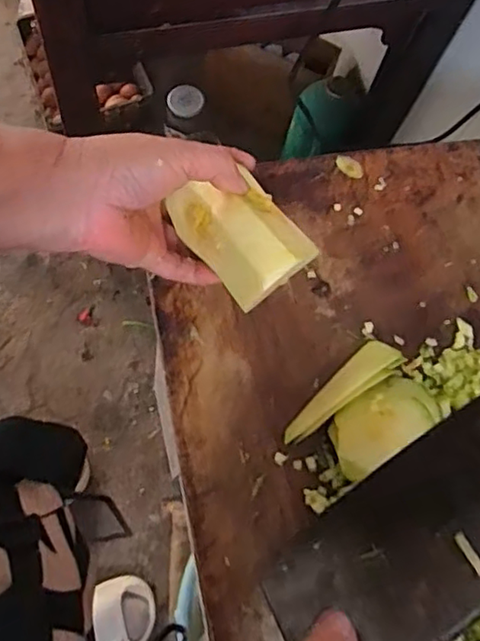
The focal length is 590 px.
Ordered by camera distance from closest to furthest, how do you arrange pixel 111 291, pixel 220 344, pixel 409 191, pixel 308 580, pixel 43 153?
pixel 43 153, pixel 308 580, pixel 220 344, pixel 409 191, pixel 111 291

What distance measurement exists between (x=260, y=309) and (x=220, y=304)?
2.8cm

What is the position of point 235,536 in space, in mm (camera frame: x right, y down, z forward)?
(-5, 120, 381)

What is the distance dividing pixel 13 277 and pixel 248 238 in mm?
1093

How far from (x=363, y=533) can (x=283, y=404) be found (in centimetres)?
9.5

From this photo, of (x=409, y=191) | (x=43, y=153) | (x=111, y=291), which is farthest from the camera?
(x=111, y=291)

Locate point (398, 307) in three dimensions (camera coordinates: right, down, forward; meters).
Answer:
(0.108, -0.013, 0.430)

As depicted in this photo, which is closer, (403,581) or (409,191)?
(403,581)

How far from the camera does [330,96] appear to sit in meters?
1.099

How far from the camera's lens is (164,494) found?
1186 mm

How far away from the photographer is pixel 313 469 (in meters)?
0.396

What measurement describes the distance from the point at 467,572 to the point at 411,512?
43 millimetres

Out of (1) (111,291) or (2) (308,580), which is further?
(1) (111,291)

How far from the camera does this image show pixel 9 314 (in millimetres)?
1261

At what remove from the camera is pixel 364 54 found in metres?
1.226

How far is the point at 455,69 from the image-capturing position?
85.5 centimetres

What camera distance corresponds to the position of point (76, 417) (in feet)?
3.974

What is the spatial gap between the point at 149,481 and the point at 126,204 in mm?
963

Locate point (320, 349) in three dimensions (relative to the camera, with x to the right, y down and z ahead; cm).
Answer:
(5.2, 1.5, 41.8)

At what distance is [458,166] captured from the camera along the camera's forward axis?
0.474 metres

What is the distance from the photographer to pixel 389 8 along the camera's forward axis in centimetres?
77.1

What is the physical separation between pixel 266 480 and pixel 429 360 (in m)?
0.134

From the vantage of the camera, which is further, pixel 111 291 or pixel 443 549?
pixel 111 291
